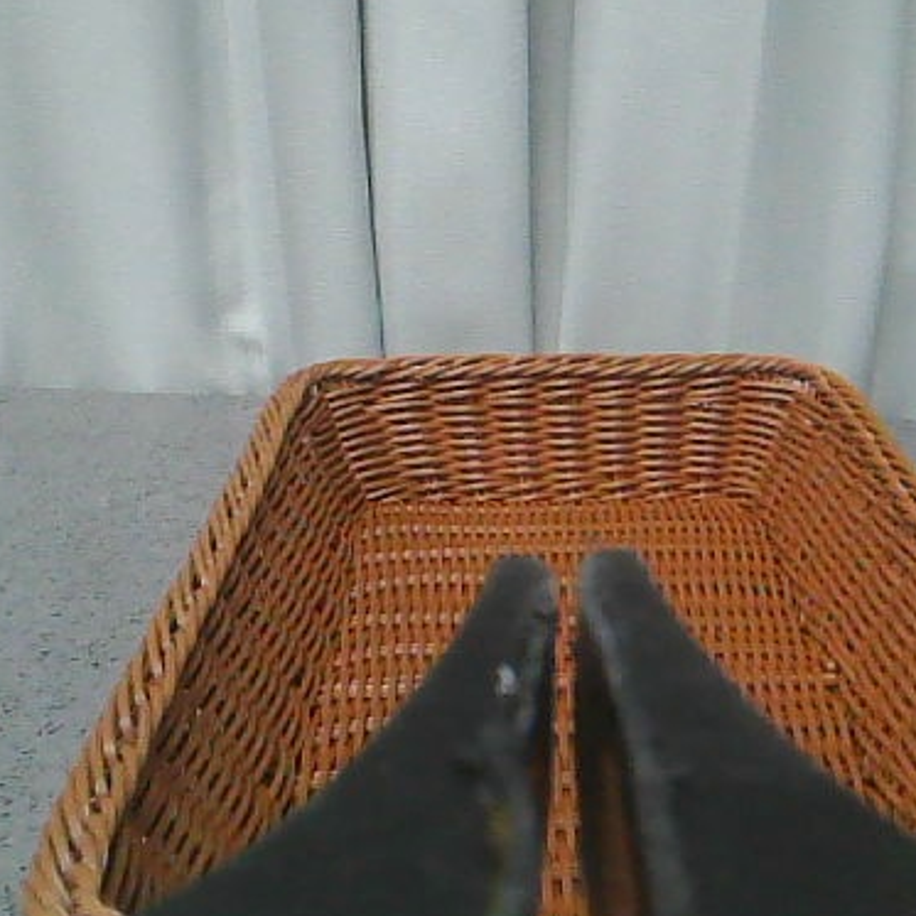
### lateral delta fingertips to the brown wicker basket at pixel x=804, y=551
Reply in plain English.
It comes to 3.8 in to the right.

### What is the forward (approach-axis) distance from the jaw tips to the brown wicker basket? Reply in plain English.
Estimated 12.2 in.

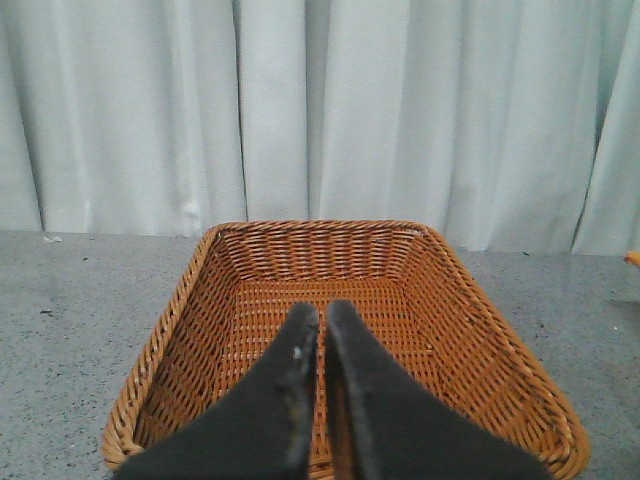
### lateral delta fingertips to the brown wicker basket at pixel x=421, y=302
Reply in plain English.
It comes to 3.8 in to the right.

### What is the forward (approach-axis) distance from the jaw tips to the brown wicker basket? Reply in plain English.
Estimated 11.9 in.

